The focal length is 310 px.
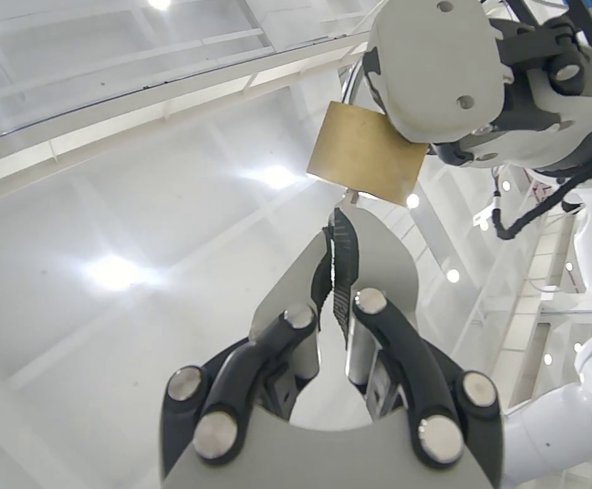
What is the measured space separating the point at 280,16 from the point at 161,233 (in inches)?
113.91

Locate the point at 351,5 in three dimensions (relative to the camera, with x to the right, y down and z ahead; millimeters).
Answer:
(789, -3378, 3999)

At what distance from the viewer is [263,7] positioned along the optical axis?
3.374m

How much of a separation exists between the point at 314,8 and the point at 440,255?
12.331 ft

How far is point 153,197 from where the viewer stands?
9.405 ft

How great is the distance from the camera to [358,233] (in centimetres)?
10.3

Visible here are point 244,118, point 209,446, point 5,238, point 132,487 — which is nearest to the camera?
point 209,446

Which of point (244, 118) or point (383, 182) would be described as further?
point (244, 118)

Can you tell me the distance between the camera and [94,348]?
2.581 metres

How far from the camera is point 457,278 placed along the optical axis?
437.6 cm

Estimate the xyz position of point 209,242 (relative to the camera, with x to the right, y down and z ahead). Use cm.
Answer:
(-84.6, -2.6, 307.7)

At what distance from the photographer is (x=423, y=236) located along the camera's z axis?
4.175 meters

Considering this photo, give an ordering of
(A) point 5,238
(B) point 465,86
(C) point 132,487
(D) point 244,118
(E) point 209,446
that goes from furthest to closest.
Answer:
(D) point 244,118 → (C) point 132,487 → (A) point 5,238 → (B) point 465,86 → (E) point 209,446

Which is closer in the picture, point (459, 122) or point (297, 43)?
point (459, 122)

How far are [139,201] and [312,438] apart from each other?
122.52 inches

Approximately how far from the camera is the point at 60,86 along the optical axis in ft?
8.658

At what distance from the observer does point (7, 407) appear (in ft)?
7.788

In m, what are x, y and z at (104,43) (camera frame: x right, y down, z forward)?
(-1.836, -1.925, 2.808)

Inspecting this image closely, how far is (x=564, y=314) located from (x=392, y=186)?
5464mm

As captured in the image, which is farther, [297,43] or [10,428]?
[297,43]

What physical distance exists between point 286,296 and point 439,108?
82 mm

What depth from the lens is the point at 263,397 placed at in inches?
2.95

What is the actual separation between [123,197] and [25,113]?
1053 mm
